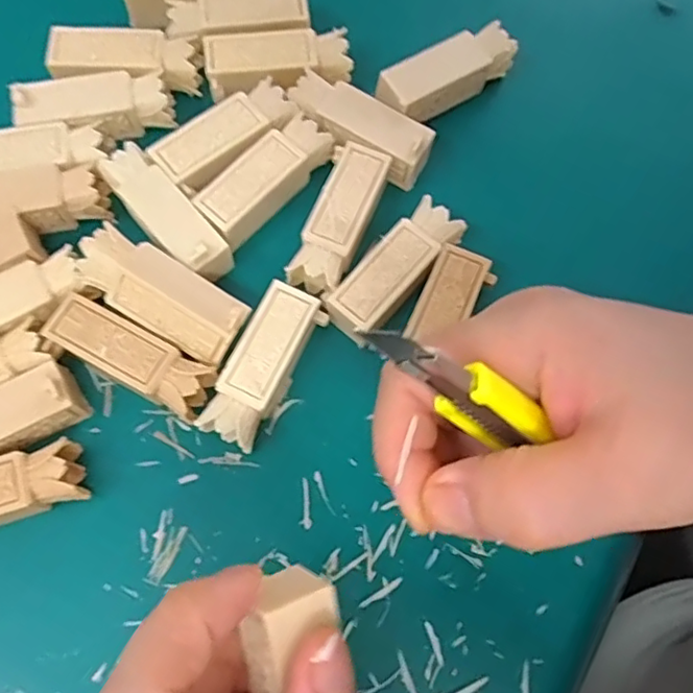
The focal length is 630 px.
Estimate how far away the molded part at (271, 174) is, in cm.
25.9
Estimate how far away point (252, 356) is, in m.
0.23
